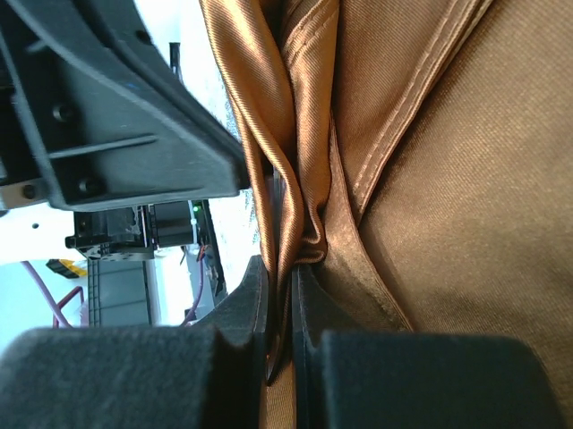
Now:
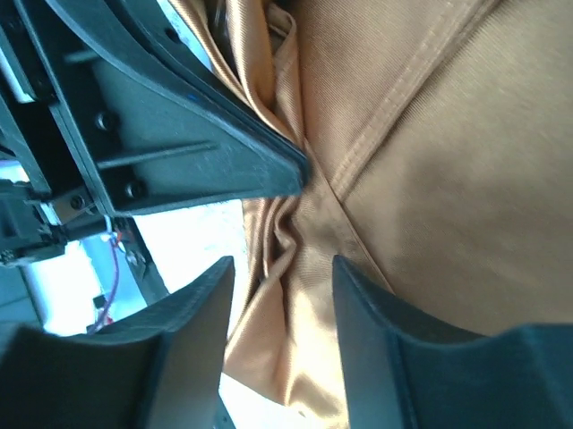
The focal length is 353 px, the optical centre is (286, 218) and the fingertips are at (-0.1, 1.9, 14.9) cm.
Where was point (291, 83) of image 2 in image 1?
[317, 62]
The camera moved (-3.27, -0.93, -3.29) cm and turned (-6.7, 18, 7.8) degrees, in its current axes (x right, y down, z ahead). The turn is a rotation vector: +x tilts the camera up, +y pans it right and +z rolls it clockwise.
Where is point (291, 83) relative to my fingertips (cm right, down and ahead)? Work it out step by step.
In image 1: (317, 62)
Lens distortion: small
Corrected for the turn = (317, 62) rotated by (6.7, -18, -7.8) degrees = (176, 8)
Shift in x = 176 − 291 = -115 px
Pixels from centre = 176 − 286 = -110 px
Depth = (focal length × move right − pixels from centre × move ahead) ÷ shift = (353 × (-3.27) − (-110) × (-3.29)) ÷ (-115) = (-1154.31 − 361.9) ÷ (-115) = -1516.21 ÷ (-115) = 13.2 cm
Right of the camera = (x − centre x) × depth ÷ focal length = (291 − 286) × 13.2 ÷ 353 = 0.2 cm
Down from the camera = (y − centre y) × depth ÷ focal length = (83 − 218) × 13.2 ÷ 353 = -5.0 cm
Offset = (right, down, depth) − fingertips = (0.2, -5.0, 13.2) − (-0.1, 1.9, 14.9) = (0.3, -6.9, -1.7) cm
Between the fingers? no
